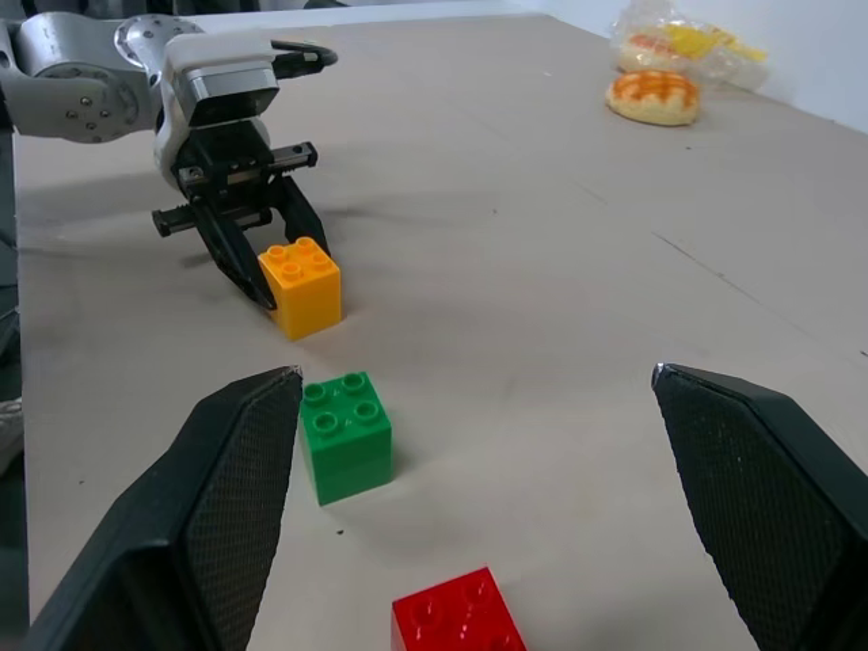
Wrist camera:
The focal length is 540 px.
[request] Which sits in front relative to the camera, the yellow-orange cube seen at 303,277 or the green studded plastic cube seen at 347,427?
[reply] The green studded plastic cube sits closer.
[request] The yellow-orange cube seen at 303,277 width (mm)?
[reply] Close to 32mm.
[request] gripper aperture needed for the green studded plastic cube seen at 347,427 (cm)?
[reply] I'd estimate 3.0cm.
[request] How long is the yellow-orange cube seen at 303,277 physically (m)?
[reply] around 0.045m
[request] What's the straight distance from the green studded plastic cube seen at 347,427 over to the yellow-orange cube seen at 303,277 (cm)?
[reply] That's roughly 9.2cm.
